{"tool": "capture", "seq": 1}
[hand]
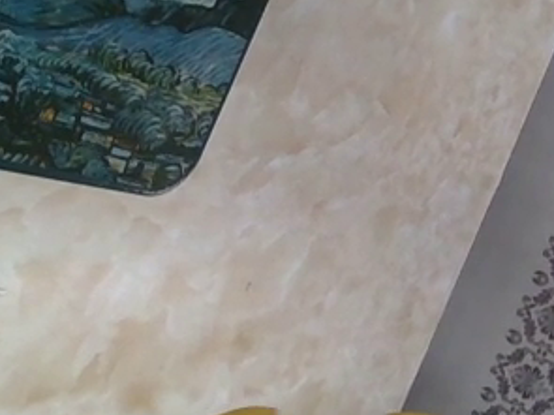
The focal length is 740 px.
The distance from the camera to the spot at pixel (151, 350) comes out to 35.2 cm.
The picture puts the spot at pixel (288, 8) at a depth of 32.4 cm.
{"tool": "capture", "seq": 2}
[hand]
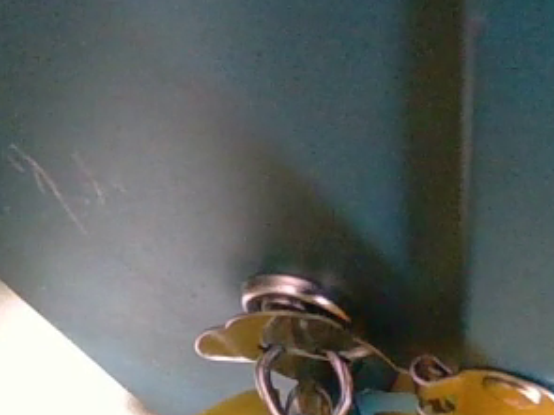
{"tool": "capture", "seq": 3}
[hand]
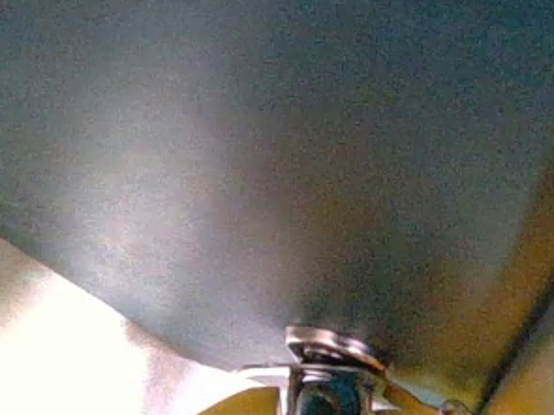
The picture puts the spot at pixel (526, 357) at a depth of 7.0 cm.
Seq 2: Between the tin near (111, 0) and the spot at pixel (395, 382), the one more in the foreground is the tin near (111, 0).
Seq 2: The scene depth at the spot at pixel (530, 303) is 6.2 cm.
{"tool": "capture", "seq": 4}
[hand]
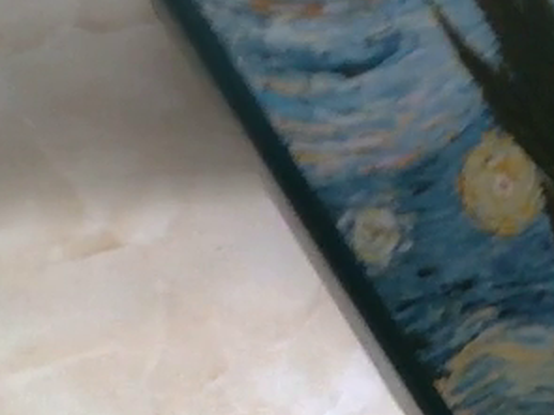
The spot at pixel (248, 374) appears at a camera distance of 15.8 cm.
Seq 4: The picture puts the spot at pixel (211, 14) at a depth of 7.9 cm.
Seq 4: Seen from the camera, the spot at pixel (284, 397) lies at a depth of 15.9 cm.
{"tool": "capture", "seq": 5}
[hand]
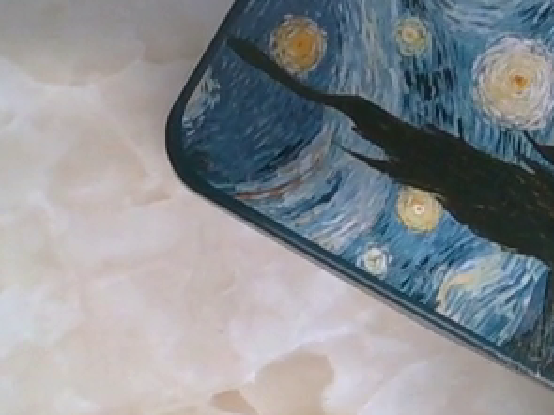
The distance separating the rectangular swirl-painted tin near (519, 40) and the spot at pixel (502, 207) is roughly 4.1 cm.
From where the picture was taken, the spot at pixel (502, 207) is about 17.5 cm away.
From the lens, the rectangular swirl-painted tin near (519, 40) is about 17.6 cm away.
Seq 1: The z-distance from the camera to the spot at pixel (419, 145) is 47.0 cm.
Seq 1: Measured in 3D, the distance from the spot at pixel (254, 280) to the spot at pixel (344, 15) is 14.3 cm.
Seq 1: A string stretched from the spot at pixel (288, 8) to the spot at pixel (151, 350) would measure 16.9 cm.
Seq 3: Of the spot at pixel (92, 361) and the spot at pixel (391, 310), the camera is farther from the spot at pixel (92, 361).
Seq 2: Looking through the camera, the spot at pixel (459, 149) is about 4.7 cm away.
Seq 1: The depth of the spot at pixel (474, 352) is 68.7 cm.
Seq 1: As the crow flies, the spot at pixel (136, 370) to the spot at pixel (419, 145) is 22.8 cm.
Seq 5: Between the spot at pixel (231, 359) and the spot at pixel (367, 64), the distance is 11.3 cm.
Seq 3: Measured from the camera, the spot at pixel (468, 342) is 7.2 cm away.
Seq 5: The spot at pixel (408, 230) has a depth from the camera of 17.2 cm.
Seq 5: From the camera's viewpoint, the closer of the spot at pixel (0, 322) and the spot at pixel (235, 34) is the spot at pixel (235, 34).
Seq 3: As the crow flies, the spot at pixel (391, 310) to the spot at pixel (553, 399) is 2.3 cm.
